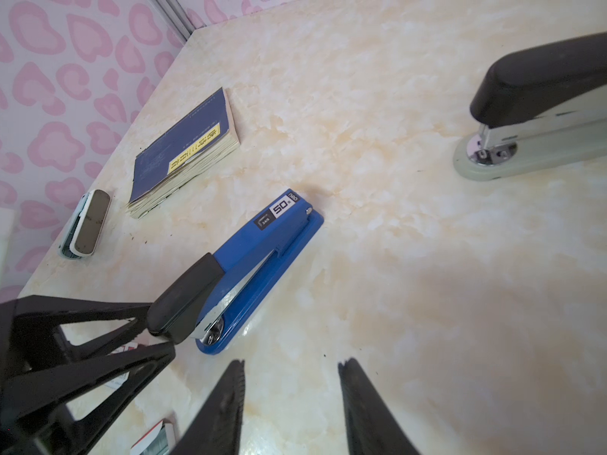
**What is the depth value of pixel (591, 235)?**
Approximately 15.1 cm.

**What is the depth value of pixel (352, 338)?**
Approximately 18.0 cm.

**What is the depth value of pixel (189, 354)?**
Approximately 22.9 cm.

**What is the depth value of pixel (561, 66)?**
Approximately 12.9 cm.

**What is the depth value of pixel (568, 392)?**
Approximately 13.1 cm.

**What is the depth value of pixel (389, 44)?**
Approximately 28.0 cm.

